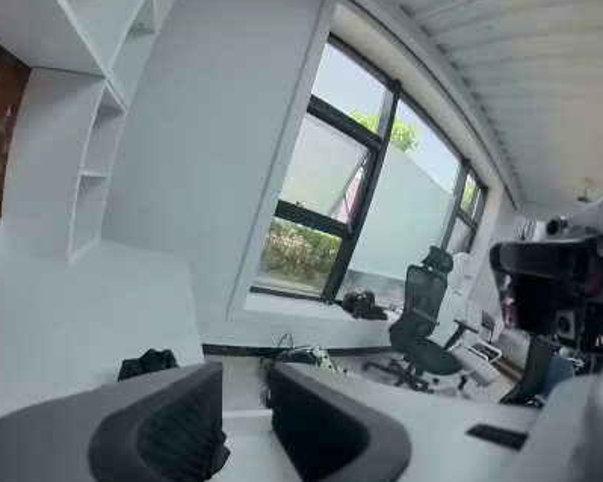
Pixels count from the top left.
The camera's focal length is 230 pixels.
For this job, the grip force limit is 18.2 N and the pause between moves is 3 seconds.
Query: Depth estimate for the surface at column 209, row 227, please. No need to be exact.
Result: Looks like 1.1 meters.
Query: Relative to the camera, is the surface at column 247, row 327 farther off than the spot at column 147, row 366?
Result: Yep
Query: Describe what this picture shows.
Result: A tilted view past two dark gripper jaws shows a bright white room with white surfaces, shelving, office seating and large dark-framed windows.
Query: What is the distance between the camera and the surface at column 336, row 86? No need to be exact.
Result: Depth: 1.6 meters.
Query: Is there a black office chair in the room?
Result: Yes, a black office chair stands near the windows.
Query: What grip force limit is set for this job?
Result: The grip force limit is 18.2 N.
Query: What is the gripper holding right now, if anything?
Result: The gripper is not holding anything between its jaws.
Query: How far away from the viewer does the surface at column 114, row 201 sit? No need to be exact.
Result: That's 0.8 meters.
